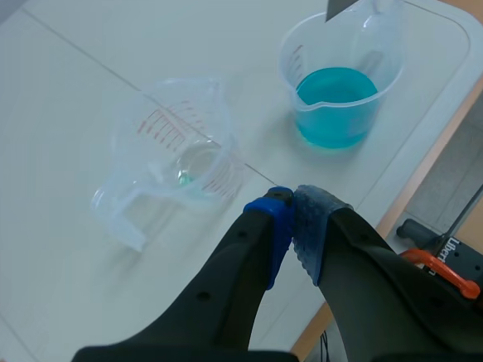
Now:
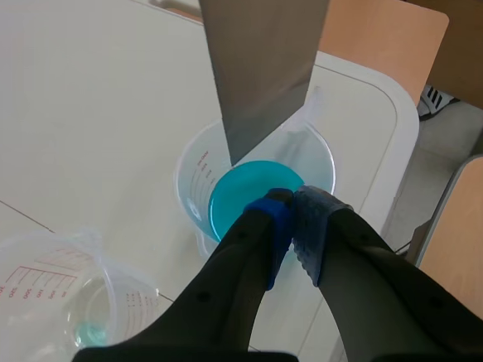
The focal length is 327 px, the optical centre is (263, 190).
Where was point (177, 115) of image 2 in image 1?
[273, 33]
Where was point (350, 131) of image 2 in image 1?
[424, 59]
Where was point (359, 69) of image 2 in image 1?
[444, 7]
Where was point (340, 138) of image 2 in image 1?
[414, 64]
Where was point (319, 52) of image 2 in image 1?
out of view
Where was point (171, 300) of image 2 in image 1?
[251, 171]
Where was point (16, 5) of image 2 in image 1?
out of view
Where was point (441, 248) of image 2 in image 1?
out of view
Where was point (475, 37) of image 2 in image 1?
out of view
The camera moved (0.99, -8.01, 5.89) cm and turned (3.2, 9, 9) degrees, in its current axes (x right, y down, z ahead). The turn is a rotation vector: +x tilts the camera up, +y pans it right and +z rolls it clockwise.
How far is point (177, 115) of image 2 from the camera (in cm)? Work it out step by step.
Match in image 1: (273, 33)
Lens distortion: small
With the camera's turn undone = (273, 33) rotated by (-3.2, -9, -9) degrees = (199, 57)
Disparity in y = 57 - 115 = -58 px
Pixels from centre = 57 - 190 = -133 px
Depth = (focal length · move down - pixels from centre · move ahead) / disparity = (327 · (-8.01) - (-133) · 5.89) / (-58) = (-2619.27 - (-783.37)) / (-58) = -1835.9 / (-58) = 31.7 cm
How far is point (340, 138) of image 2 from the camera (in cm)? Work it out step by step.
Match in image 1: (414, 64)
Lens distortion: small
With the camera's turn undone = (414, 64) rotated by (-3.2, -9, -9) degrees = (335, 74)
Disparity in y = 74 - 138 = -64 px
Pixels from centre = 74 - 190 = -116 px
Depth = (focal length · move down - pixels from centre · move ahead) / disparity = (327 · (-8.01) - (-116) · 5.89) / (-64) = (-2619.27 - (-683.24)) / (-64) = -1936.03 / (-64) = 30.3 cm
